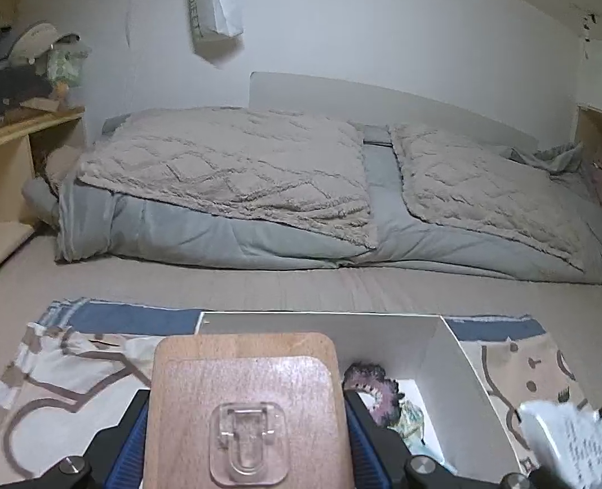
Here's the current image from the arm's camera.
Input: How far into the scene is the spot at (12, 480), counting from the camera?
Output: In camera coordinates, the spot at (12, 480) has a depth of 20.5 centimetres.
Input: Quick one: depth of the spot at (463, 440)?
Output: The estimated depth of the spot at (463, 440) from the camera is 32.1 centimetres.
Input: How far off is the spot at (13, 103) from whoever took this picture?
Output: The distance between the camera and the spot at (13, 103) comes out to 69.6 centimetres.
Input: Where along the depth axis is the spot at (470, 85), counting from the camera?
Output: The spot at (470, 85) lies at roughly 107.3 centimetres from the camera.
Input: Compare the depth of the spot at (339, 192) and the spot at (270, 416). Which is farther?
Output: As for the spot at (339, 192) and the spot at (270, 416), the farther away is the spot at (339, 192).
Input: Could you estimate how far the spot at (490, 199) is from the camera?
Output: The camera sees the spot at (490, 199) at a depth of 86.0 centimetres.
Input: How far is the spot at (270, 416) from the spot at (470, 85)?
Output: From the spot at (270, 416) to the spot at (470, 85) it is 134.2 centimetres.
